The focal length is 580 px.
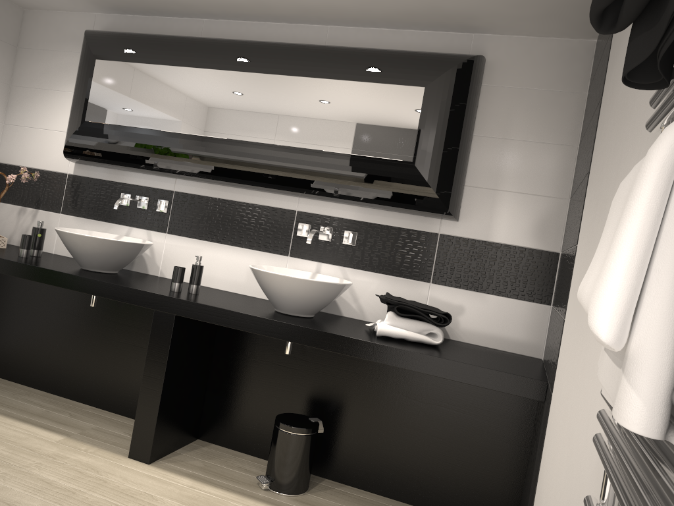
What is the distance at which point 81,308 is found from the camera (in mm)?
3678

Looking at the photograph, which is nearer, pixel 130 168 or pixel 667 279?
pixel 667 279

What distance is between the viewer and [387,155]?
307 cm

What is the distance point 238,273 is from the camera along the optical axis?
3568 mm

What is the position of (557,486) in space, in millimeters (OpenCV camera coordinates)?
(584, 668, 1542)

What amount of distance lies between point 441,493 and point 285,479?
79cm

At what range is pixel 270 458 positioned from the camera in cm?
291

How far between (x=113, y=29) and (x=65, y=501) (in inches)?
116

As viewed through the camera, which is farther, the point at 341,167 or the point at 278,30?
the point at 278,30

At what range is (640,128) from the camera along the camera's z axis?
119cm

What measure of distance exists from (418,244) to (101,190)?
85.4 inches

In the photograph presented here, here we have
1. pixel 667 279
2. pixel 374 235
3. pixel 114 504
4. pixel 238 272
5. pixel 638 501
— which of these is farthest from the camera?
pixel 238 272

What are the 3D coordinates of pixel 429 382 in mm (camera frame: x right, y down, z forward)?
(476, 764, 3001)

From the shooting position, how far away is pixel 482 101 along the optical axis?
126 inches

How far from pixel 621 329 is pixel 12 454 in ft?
10.0

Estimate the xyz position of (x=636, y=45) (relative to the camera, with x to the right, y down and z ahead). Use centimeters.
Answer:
(36, -23, 70)

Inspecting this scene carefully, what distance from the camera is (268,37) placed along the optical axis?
3.61m

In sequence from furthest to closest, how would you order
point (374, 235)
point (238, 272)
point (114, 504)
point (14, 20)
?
point (14, 20)
point (238, 272)
point (374, 235)
point (114, 504)

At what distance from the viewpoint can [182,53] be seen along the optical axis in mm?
3499

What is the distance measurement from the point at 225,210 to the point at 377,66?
1.28m

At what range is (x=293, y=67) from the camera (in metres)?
3.27

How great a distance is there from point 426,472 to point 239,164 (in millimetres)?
1946

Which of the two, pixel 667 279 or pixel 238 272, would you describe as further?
pixel 238 272
